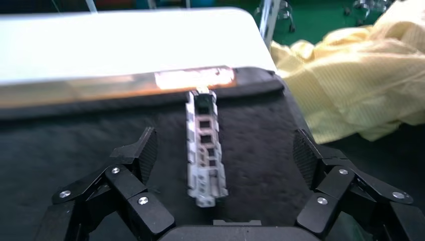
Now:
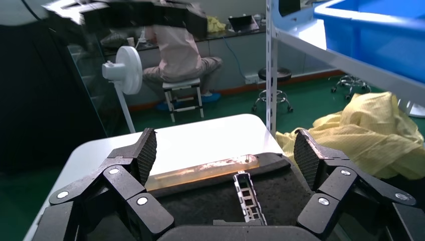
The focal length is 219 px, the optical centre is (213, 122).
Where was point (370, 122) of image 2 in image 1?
[420, 39]
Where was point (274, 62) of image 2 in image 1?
out of view
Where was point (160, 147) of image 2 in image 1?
[93, 40]
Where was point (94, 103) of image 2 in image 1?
out of view
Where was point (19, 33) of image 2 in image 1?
out of view
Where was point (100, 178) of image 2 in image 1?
on the gripper
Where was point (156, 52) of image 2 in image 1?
out of view
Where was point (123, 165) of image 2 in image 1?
on the gripper
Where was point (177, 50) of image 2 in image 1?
out of view
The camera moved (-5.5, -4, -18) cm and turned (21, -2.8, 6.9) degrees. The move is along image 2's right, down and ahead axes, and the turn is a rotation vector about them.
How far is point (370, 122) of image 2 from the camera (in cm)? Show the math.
Same point in image 1: (420, 39)
Lens distortion: small
Without the rotation = (420, 39) rotated by (-21, 2.8, -6.9) degrees = (415, 98)
Disparity in x = 415 - 370 = 45 px
Pixels from centre = 415 - 213 = 202 px
Depth = (focal length * move right - pixels from centre * move ahead) / disparity = (219 * (-5.5) - 202 * (-18)) / 45 = (-1204.5 - (-3636)) / 45 = 2431.5 / 45 = 54.0 cm
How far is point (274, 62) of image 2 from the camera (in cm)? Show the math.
Same point in image 1: out of view, so can't triangulate
Estimated depth ~ 56.8 cm
